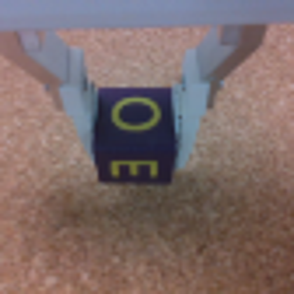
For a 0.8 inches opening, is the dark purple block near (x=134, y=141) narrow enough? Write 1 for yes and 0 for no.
0

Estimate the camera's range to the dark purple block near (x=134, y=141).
6.3 inches

